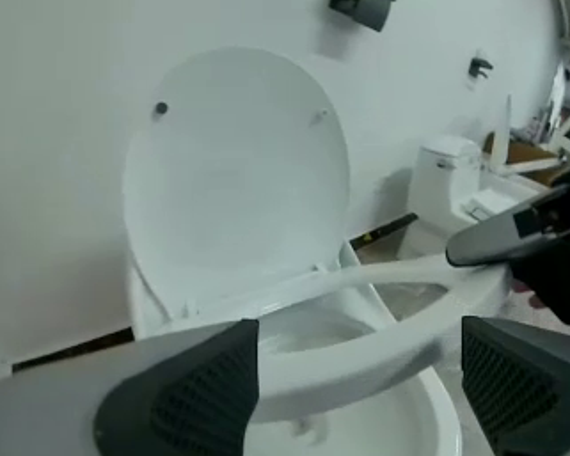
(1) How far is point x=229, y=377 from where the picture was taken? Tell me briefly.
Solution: Somewhere near 3.0 inches.
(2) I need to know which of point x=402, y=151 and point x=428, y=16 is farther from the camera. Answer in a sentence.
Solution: That would be point x=402, y=151.
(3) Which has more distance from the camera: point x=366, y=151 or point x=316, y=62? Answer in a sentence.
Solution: Point x=366, y=151 is the more distant one.
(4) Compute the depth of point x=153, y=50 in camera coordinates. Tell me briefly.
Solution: Depth: 19.4 inches.
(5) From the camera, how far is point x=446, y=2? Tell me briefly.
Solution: About 31.0 inches from the camera.
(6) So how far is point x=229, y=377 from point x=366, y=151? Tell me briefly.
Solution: About 41.6 inches apart.
